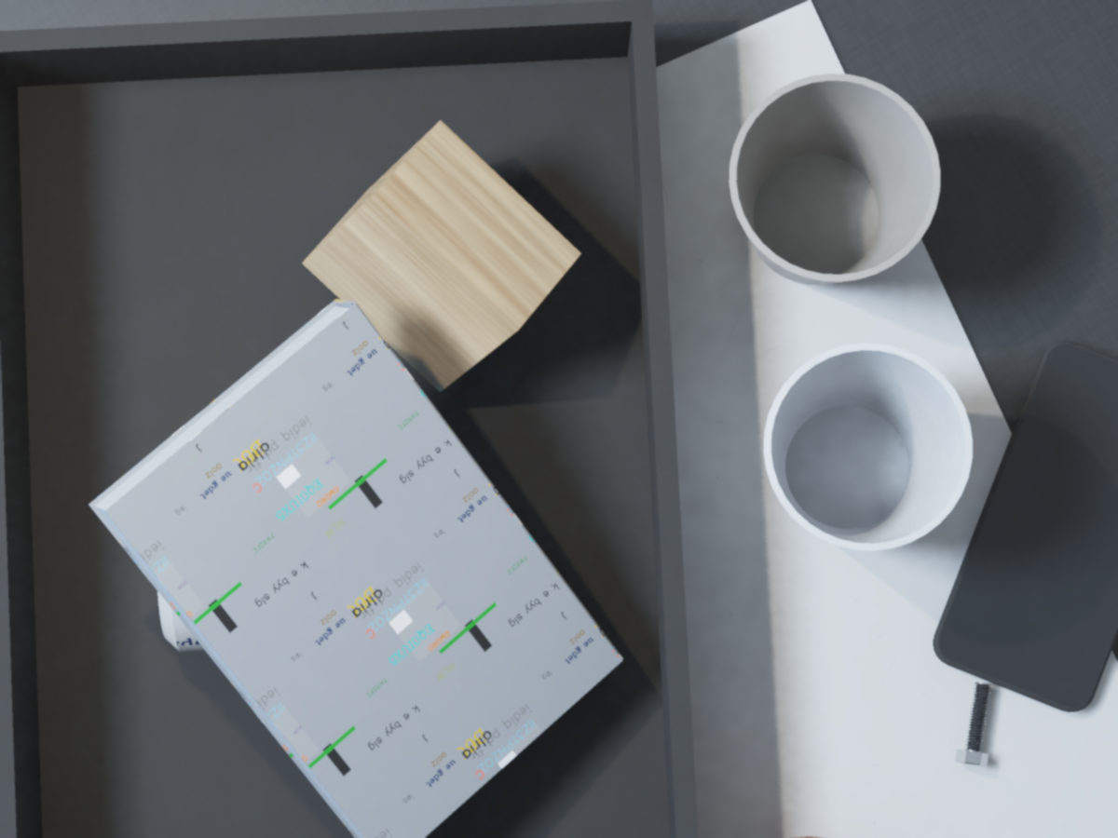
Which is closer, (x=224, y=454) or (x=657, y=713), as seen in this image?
(x=224, y=454)

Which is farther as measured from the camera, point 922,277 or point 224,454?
point 922,277

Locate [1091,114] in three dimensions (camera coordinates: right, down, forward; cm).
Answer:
(24.6, -14.1, 149.4)

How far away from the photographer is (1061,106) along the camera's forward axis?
149.4 cm

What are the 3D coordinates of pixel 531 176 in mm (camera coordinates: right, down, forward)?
(-13, -111, 1484)

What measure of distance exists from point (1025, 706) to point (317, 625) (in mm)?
330

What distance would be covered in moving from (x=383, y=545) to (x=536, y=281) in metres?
0.132

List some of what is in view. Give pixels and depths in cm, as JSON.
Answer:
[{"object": "book", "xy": [359, 578], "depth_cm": 137.2}, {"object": "phone", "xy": [1045, 543], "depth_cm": 146.2}]

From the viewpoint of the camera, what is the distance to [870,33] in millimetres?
1497

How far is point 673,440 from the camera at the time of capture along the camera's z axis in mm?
1399

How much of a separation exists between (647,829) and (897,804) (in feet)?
0.373

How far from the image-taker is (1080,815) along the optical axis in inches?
57.37

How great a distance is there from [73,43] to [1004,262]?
1.422ft

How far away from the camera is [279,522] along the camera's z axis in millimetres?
1357

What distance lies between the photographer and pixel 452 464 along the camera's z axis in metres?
1.384

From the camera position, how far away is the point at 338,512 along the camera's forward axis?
1.366 m

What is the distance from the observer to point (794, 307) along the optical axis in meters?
1.482
